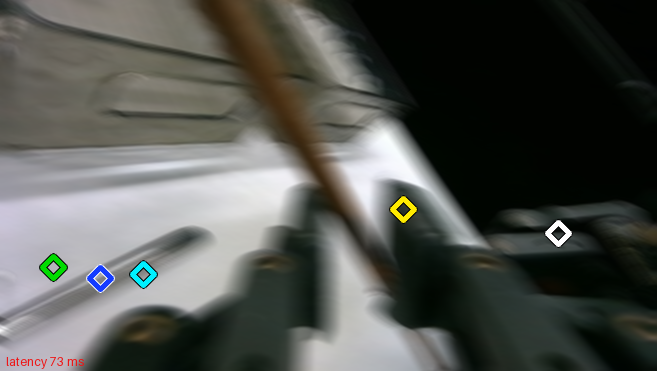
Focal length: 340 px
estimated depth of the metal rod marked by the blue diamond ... 149 millimeters
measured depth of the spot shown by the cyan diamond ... 163 millimeters
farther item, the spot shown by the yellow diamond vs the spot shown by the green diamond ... the spot shown by the green diamond
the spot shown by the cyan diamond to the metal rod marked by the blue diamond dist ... 19 millimeters
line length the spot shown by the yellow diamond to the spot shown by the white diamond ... 94 millimeters
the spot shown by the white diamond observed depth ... 141 millimeters
